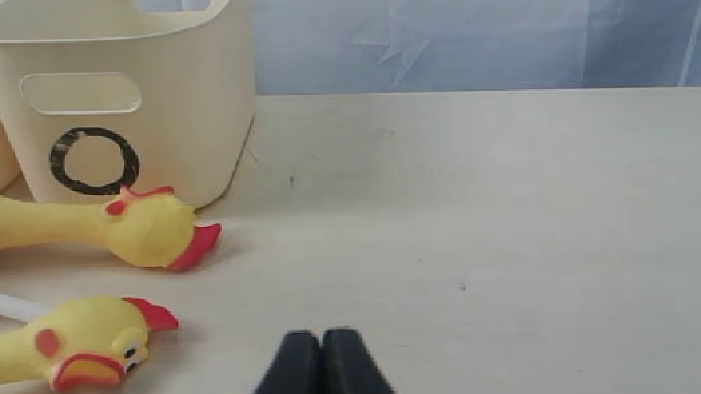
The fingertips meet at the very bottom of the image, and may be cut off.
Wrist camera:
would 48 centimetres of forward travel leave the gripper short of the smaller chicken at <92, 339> no
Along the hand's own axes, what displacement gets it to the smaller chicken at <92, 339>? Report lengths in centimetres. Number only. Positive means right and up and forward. (-11.5, -11.3, 19.5)
